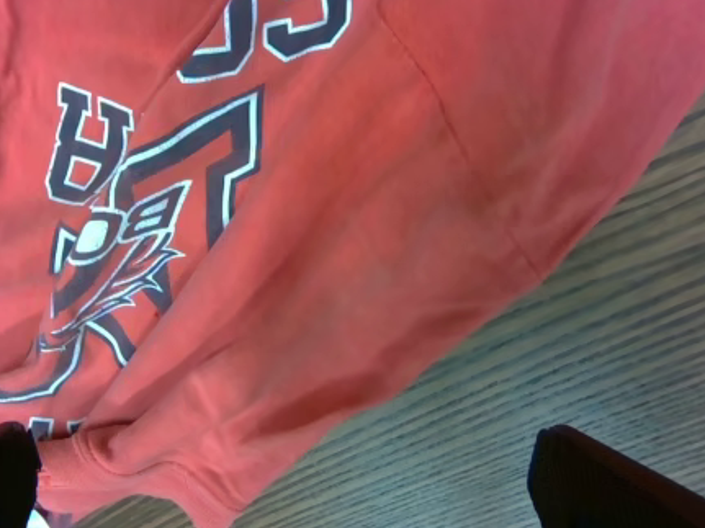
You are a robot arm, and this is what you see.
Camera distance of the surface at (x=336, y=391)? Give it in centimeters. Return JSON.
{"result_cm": 20.8}
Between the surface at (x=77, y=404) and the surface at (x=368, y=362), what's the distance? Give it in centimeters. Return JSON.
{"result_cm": 13.7}
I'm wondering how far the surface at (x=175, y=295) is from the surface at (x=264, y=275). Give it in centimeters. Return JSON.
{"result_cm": 4.0}
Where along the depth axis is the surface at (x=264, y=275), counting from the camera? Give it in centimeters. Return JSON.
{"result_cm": 20.4}
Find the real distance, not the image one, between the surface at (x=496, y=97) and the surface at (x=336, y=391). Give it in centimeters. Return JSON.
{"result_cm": 12.1}
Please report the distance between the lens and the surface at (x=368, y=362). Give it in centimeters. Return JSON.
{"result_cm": 20.5}
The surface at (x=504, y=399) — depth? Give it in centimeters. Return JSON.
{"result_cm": 20.7}
